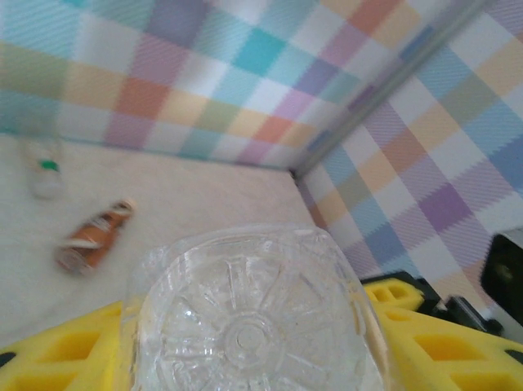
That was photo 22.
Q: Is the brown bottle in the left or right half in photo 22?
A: Left
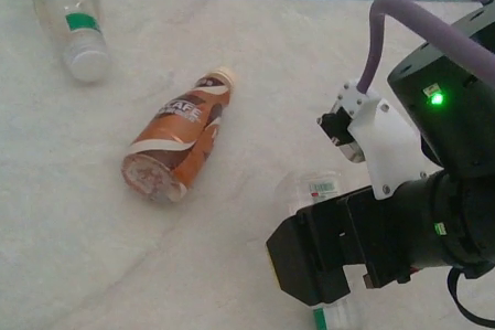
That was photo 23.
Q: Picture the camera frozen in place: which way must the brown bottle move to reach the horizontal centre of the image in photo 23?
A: Right
